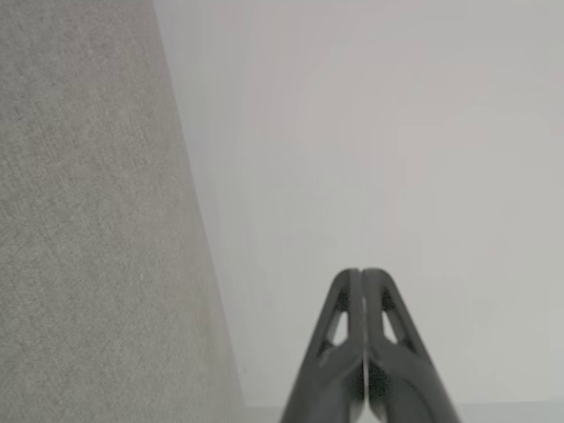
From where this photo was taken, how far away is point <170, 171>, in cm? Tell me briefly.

38.2 cm or so.

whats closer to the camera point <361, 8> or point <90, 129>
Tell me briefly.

Point <90, 129>, by the look of it.

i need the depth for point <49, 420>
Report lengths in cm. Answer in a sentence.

That's 23.7 cm.

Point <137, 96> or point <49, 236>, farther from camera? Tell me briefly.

Point <137, 96>, I'd say.

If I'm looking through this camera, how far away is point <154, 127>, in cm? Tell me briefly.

Looks like 35.9 cm.

